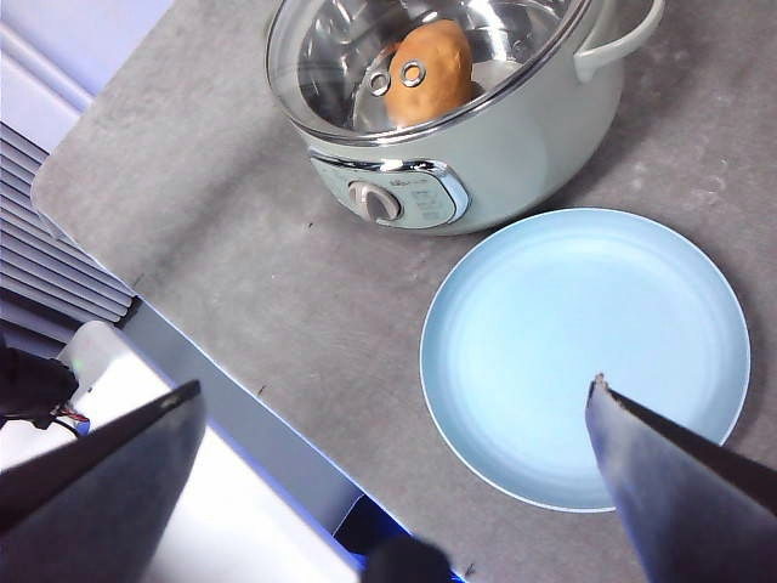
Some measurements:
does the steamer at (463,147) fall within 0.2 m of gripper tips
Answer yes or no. No
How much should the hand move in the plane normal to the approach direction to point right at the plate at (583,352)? It's 0.124 m right and 0.099 m down in the gripper's frame.
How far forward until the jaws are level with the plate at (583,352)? I'd say 0.210 m.
